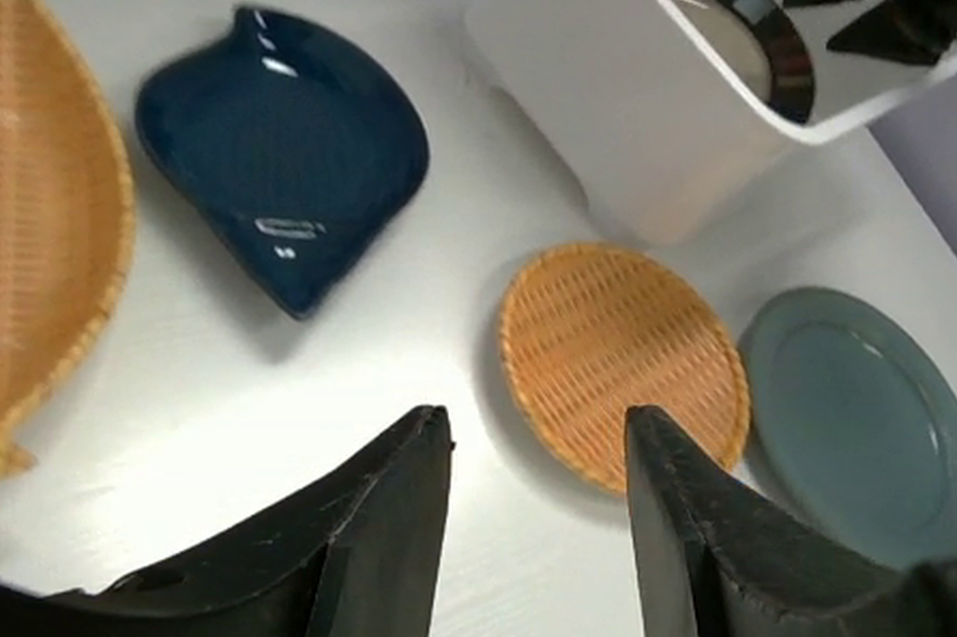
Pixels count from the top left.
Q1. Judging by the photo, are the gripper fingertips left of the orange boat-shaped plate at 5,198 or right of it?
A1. right

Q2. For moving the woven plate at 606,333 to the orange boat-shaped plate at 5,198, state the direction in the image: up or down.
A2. up

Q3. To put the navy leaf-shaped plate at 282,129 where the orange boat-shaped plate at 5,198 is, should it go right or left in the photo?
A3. left

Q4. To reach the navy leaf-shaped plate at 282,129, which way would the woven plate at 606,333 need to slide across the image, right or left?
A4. left

